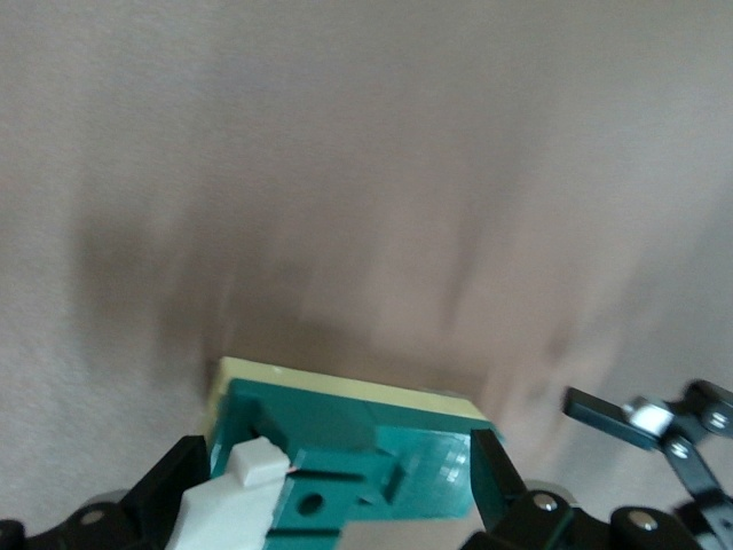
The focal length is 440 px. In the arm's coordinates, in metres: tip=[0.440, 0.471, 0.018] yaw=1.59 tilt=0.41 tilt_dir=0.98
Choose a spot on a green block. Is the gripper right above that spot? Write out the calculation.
Green block: pixel (368, 442)
Where the gripper would land: (340, 438)
Error right in the picture ≈ 0.004 m
Error up in the picture ≈ 0.011 m
Picture right, in the arm's axes = (cos(yaw), sin(yaw)) = (cos(1.59), sin(1.59)) = (-0.019, 1.000)
Picture up, in the arm's axes = (-sin(yaw), cos(yaw)) = (-1.000, -0.019)
Move = error right · picture right + error up · picture up = 0.004 · (-0.019, 1.000) + 0.011 · (-1.000, -0.019) = (-0.011, 0.004) m
Target = tip + move = (0.440, 0.471) + (-0.011, 0.004) = (0.429, 0.475) m
Length of the move = √((-0.011)² + 0.004²) = 0.012 m
Lined up (within 0.02 m)? 0.012 < 0.02, so yes
